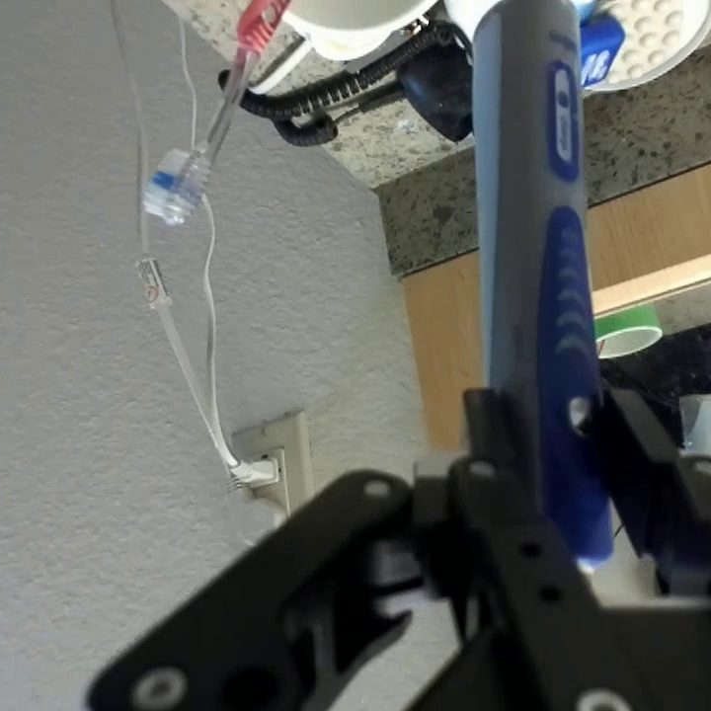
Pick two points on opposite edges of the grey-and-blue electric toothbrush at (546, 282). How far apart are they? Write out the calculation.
Actual size: about 2.4 cm
Endpoints: (482, 287), (589, 280)
Size in the image = sqrt((589 - 482)^2 + (287 - 280)^2) = 107 px
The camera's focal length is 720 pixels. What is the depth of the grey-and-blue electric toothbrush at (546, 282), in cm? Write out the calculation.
Distance from the camera = focal length * actual size / size in the image = 720 * 2.4 / 107 = 16.1 cm
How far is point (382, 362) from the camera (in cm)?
52.6
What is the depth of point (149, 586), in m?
0.568
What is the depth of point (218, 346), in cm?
59.7
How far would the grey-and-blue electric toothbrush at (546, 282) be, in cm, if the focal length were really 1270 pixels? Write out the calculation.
Distance from the camera = focal length * actual size / size in the image = 1270 * 2.4 / 107 = 28.5 cm
